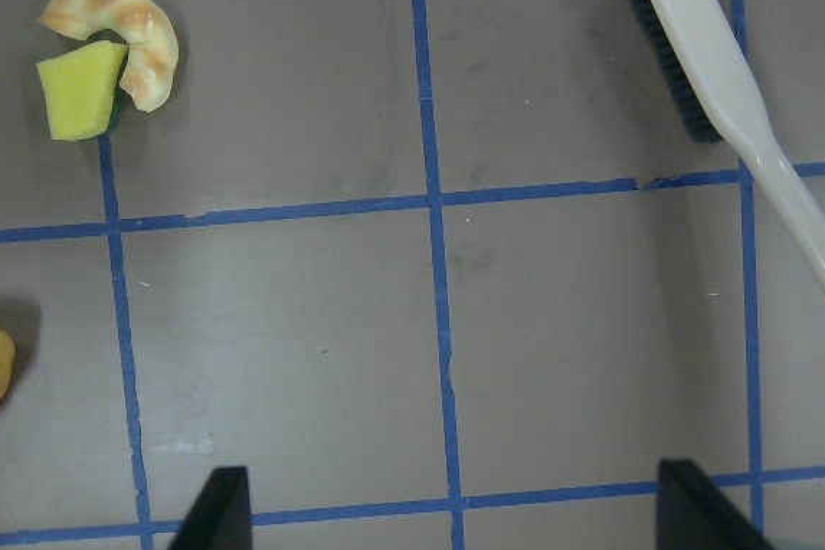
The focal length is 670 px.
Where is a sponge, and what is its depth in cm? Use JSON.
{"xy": [82, 92], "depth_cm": 47.4}
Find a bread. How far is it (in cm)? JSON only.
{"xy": [131, 28], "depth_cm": 47.3}
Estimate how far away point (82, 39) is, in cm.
48.6
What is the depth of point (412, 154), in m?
0.50
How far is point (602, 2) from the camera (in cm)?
49.8
